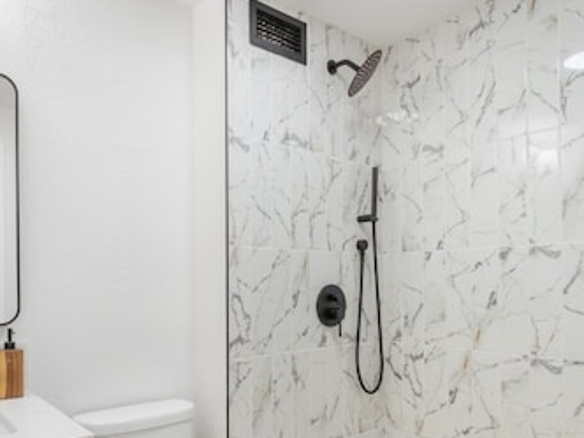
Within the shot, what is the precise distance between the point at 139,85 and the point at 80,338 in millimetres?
1000

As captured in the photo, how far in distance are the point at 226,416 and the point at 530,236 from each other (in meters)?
1.38

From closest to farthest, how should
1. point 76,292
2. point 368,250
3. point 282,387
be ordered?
point 76,292 < point 282,387 < point 368,250

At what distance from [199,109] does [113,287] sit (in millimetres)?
801

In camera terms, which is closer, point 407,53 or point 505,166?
point 505,166

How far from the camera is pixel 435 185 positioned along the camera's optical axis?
7.88 feet

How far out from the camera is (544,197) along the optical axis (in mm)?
2095

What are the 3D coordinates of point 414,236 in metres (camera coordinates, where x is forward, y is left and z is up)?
(2.44, -0.56, -0.10)

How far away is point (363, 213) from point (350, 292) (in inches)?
15.7

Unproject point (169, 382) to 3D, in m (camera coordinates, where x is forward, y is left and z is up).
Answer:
(1.83, 0.49, -0.66)

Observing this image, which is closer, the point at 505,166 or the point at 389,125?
the point at 505,166

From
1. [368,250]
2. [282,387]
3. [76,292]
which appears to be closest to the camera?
[76,292]

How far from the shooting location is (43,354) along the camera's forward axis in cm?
151

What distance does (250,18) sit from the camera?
208 cm

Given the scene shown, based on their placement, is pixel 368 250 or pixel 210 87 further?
pixel 368 250

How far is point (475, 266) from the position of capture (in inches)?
87.8

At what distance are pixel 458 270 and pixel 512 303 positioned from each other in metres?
0.26

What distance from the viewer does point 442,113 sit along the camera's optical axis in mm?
2435

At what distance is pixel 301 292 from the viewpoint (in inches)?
82.3

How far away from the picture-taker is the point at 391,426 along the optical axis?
2.40 meters

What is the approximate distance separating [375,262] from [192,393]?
3.53 ft

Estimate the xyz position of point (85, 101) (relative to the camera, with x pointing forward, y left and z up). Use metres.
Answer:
(1.75, 0.76, 0.42)

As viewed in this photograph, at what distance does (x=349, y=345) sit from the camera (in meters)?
2.29
